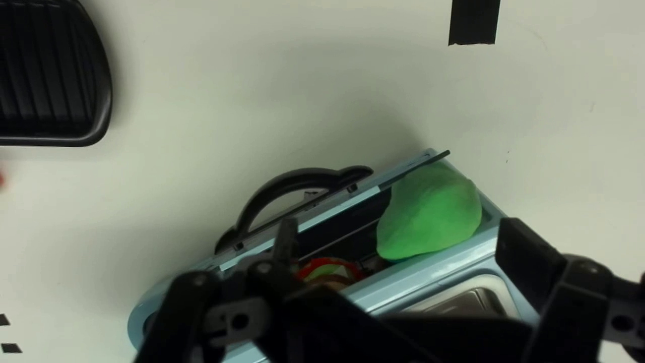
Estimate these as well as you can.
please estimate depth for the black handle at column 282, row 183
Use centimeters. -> Depth: 27.3 cm.
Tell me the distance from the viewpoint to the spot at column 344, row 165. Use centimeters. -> Somewhere near 43.6 cm.
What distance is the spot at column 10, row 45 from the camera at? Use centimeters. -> The camera is 37.1 cm from the spot at column 10, row 45.
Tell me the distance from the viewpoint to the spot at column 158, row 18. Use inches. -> Its depth is about 14.5 in.
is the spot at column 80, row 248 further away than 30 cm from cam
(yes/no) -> yes
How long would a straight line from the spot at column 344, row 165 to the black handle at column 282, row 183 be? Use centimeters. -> Best guess: 17.4 cm.
